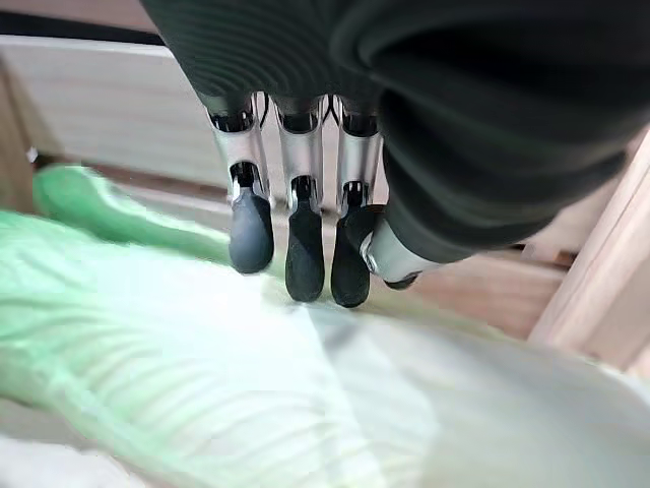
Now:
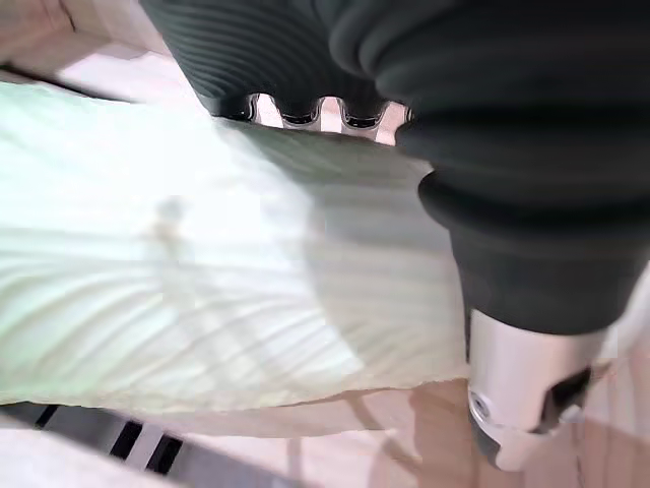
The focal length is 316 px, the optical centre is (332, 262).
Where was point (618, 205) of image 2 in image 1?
on the gripper
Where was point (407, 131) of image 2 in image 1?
on the gripper
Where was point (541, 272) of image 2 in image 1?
on the gripper
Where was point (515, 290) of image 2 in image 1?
on the gripper
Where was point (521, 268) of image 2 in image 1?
on the gripper
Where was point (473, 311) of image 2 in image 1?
on the gripper
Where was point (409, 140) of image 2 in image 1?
on the gripper
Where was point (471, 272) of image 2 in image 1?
on the gripper
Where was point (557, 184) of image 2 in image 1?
on the gripper
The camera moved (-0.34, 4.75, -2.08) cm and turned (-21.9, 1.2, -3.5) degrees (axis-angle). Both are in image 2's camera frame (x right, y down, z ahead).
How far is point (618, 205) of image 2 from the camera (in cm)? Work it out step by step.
In image 1: it moves with the camera, so can't triangulate
Depth by eye ≈ 4.8 cm
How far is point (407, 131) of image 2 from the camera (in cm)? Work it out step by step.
In image 1: it moves with the camera, so can't triangulate
Depth by eye ≈ 6.4 cm
